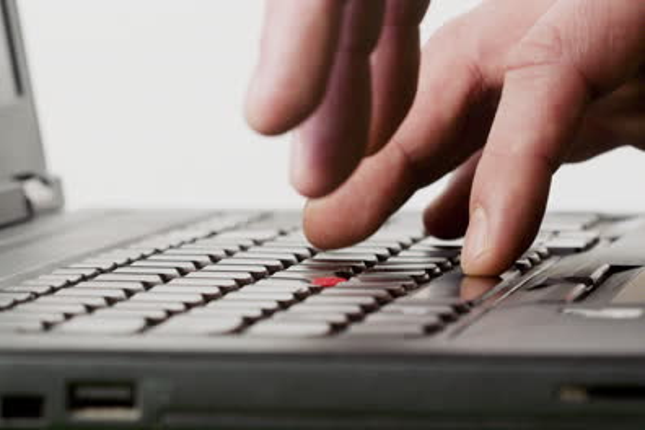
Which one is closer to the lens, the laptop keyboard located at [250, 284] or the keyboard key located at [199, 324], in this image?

the keyboard key

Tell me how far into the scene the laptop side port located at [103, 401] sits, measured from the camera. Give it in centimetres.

40.6 centimetres

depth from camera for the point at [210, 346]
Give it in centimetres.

40.5 centimetres

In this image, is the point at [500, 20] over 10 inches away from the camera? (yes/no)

yes

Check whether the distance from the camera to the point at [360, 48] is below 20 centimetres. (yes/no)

no

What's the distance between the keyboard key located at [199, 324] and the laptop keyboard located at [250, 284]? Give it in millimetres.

68 millimetres

